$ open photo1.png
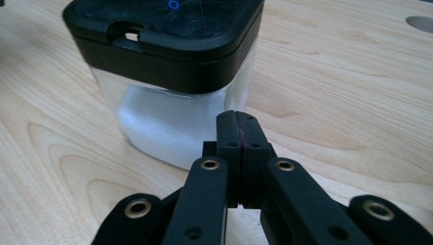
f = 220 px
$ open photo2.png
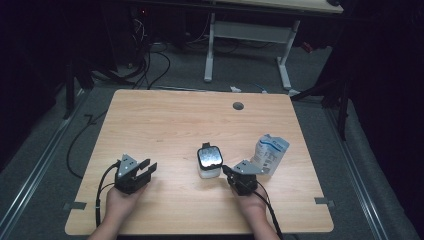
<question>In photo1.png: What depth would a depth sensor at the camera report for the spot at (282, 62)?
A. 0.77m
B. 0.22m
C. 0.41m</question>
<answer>B</answer>
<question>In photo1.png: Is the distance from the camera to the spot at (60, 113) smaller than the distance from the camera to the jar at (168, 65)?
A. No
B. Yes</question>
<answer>A</answer>
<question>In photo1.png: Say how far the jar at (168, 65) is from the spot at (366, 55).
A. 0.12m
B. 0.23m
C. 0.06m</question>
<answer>B</answer>
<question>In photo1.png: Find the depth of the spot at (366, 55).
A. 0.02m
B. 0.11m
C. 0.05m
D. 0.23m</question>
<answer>D</answer>
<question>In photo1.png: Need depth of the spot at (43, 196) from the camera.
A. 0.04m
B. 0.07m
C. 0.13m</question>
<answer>C</answer>
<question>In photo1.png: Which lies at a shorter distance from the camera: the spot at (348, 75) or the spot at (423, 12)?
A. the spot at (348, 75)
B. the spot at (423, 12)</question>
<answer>A</answer>
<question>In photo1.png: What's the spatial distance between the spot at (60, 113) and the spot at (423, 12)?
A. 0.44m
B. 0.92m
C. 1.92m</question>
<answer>A</answer>
